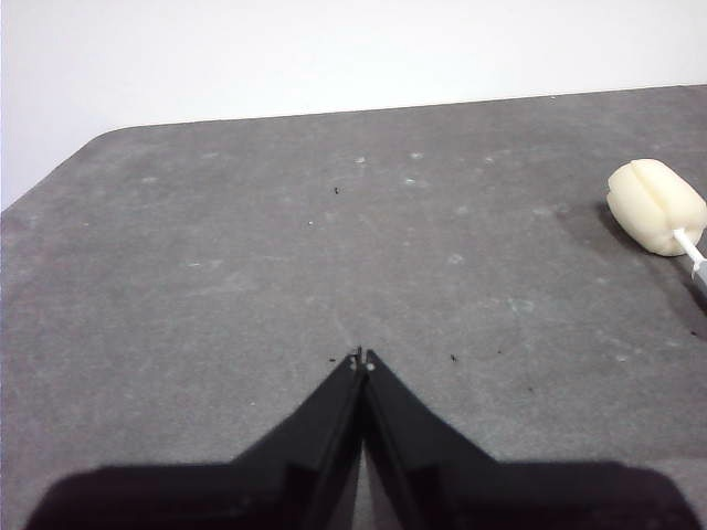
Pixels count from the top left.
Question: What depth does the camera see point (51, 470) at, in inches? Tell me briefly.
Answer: From where the picture was taken, point (51, 470) is about 9.8 inches away.

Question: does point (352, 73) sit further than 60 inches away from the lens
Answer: No

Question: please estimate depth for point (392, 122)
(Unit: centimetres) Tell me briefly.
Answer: Point (392, 122) has a depth from the camera of 67.5 centimetres.

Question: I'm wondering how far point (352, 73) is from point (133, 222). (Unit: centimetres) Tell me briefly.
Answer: The distance separating point (133, 222) and point (352, 73) is roughly 37.2 centimetres.

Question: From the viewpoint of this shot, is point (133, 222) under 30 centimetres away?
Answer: No

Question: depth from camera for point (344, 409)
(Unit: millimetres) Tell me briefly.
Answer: Measured from the camera, point (344, 409) is 98 millimetres away.

